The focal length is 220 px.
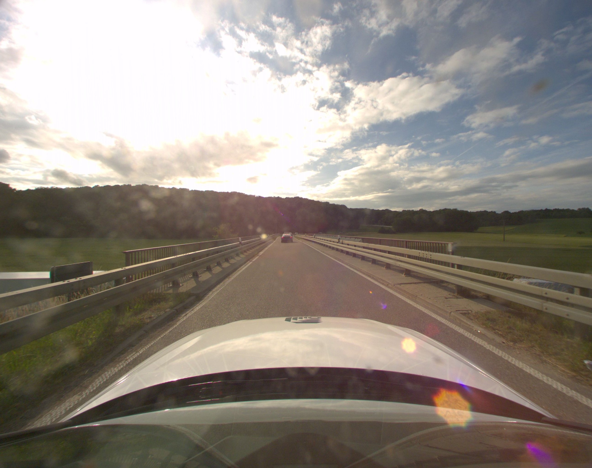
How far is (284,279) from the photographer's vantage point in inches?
269

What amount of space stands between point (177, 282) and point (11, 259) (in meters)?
69.0

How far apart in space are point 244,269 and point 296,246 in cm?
1238

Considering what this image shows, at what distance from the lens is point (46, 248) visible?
6215 cm

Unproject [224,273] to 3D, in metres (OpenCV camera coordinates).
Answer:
(-2.66, 1.43, 7.79)

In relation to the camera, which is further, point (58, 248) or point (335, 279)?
point (58, 248)

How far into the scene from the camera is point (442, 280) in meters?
5.81

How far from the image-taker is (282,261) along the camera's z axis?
11.2 metres

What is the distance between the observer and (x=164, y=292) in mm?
5421

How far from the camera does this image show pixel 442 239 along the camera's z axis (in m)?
6.61

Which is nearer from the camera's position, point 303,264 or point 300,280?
point 300,280

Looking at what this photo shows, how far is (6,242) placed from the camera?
74.2m

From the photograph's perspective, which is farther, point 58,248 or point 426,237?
point 58,248

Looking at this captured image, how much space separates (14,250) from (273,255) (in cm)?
8296

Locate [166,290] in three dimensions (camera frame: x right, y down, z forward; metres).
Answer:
(-3.29, 1.40, 5.46)

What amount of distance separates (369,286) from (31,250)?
8587cm

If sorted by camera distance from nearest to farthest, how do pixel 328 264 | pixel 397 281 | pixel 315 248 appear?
pixel 397 281 < pixel 328 264 < pixel 315 248

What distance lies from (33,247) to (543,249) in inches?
6448

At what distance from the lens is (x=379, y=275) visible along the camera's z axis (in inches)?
268

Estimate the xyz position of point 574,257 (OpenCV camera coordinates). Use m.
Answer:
(73.51, 6.47, 59.30)

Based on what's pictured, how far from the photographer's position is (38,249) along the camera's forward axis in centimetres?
5813

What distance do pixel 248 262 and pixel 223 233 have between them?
3809 cm

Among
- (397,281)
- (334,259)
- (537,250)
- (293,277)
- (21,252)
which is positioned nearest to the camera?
(397,281)
